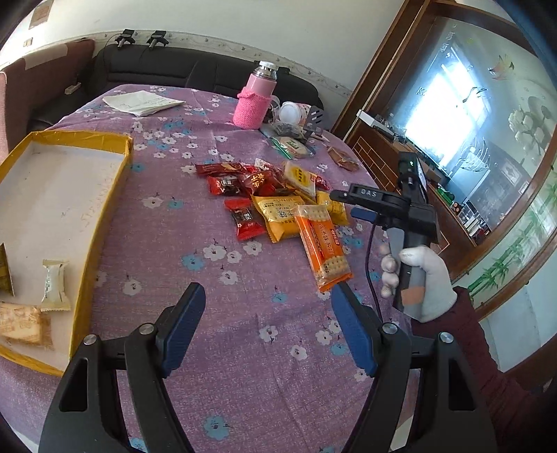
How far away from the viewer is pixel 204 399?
13.0 centimetres

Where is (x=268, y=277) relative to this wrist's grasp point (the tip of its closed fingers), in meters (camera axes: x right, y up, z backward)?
(0.000, -0.023, -0.117)

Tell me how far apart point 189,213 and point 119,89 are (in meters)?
0.58

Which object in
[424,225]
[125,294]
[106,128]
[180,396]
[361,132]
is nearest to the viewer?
[180,396]

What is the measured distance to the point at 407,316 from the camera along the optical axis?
0.943 ft

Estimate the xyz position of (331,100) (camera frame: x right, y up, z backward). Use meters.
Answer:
(0.582, 1.172, -1.654)

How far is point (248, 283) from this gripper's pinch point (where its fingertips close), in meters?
0.11

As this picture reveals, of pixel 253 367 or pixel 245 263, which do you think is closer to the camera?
pixel 253 367

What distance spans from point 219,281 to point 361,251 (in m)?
0.26

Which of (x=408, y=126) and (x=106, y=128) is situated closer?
(x=106, y=128)

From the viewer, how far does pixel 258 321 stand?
0.20 metres

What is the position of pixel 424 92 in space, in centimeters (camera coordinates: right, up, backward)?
(124.6, 108.6, -109.8)

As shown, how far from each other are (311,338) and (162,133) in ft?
1.39

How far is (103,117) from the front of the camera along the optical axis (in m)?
0.31

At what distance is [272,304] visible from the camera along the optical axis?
224 mm

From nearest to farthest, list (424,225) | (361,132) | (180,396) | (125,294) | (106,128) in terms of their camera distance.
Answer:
(180,396) → (125,294) → (424,225) → (106,128) → (361,132)

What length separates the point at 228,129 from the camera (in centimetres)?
46.7

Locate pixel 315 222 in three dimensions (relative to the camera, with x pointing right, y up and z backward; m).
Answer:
(0.065, 0.009, -0.291)

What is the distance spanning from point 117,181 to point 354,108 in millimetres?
1823

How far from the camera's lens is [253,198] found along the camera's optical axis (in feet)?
1.03

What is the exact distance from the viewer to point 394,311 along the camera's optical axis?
0.942ft

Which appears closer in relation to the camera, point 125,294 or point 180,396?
point 180,396

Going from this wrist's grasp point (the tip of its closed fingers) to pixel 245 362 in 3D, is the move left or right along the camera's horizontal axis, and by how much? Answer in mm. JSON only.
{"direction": "left", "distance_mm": 20}

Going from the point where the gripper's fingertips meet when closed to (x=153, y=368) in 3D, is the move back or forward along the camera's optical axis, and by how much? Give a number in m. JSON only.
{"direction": "back", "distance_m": 0.078}

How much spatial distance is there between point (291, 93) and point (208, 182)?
145.0 cm

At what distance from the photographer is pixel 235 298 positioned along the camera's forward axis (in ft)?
0.70

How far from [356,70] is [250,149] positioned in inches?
71.89
